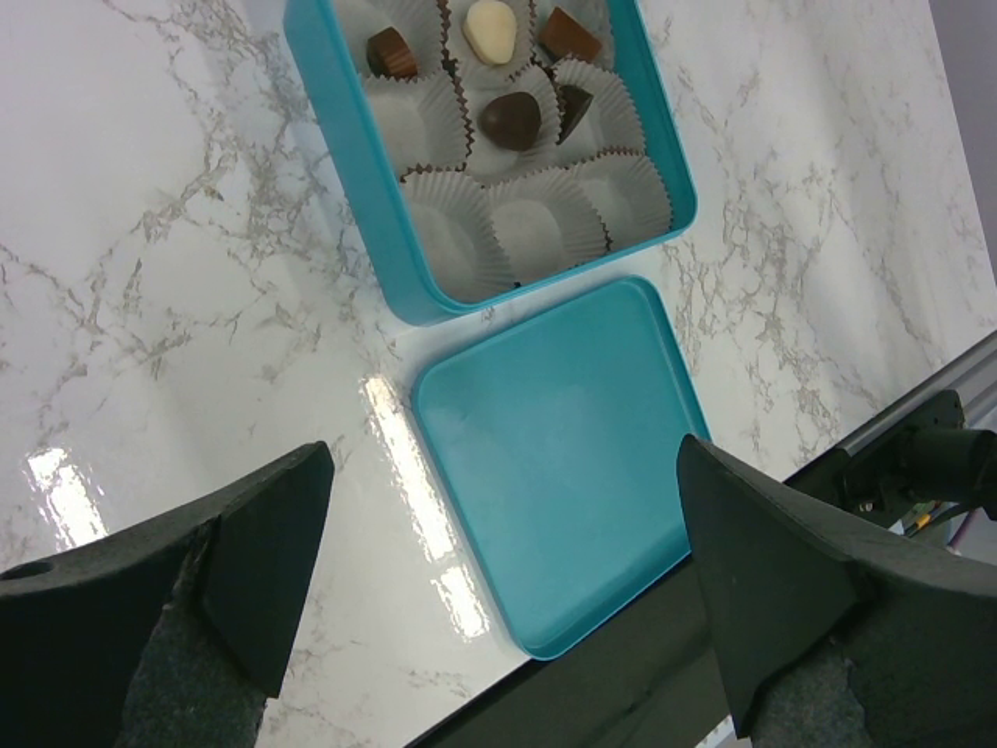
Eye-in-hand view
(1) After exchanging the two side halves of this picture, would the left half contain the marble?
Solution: No.
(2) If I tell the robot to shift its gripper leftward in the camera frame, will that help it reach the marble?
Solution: Yes.
